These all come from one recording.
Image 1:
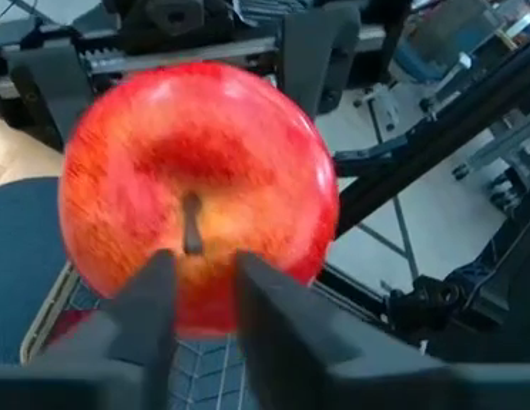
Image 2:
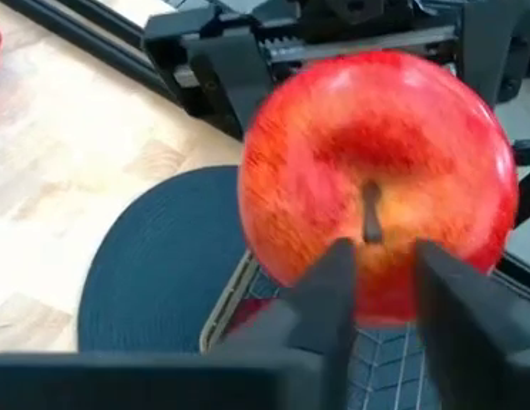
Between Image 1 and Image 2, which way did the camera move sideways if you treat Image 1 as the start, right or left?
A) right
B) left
B)
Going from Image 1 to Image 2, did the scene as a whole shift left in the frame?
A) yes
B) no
B)
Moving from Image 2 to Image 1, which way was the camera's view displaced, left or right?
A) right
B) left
A)
